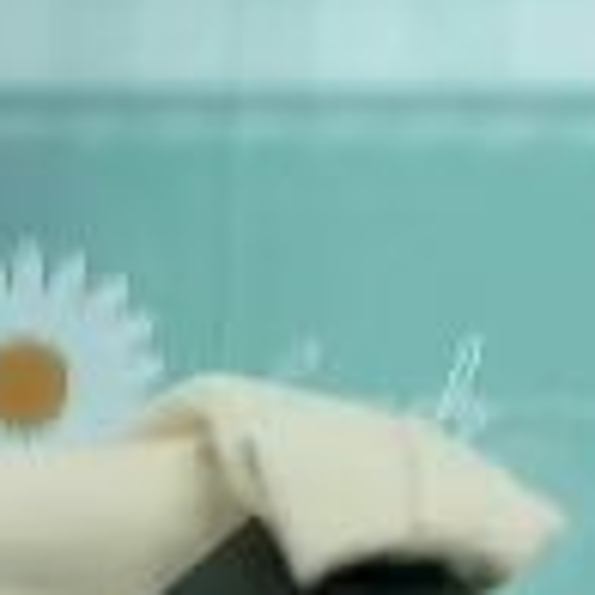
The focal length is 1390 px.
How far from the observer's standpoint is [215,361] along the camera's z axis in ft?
1.87

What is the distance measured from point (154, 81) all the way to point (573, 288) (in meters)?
0.20

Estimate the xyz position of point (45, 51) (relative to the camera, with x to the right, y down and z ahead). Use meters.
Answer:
(-0.112, -0.109, 0.613)

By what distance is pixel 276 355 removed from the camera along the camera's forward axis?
0.57 meters

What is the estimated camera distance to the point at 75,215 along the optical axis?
59.5 centimetres

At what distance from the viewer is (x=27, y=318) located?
23.26 inches

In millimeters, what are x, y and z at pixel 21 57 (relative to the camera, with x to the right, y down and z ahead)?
(-123, -107, 614)

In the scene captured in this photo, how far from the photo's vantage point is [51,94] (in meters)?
0.61

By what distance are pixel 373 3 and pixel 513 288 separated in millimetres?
139

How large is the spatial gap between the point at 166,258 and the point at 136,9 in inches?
4.52

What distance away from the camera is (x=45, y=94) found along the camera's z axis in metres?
0.61

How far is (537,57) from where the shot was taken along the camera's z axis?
1.890 feet

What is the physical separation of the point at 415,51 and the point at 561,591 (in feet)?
0.75

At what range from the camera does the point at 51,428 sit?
1.912 feet

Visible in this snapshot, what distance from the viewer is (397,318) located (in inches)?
22.05

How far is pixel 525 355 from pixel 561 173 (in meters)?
0.08

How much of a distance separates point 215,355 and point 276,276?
41mm

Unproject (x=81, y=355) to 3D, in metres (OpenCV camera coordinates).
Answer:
(-0.090, 0.024, 0.584)
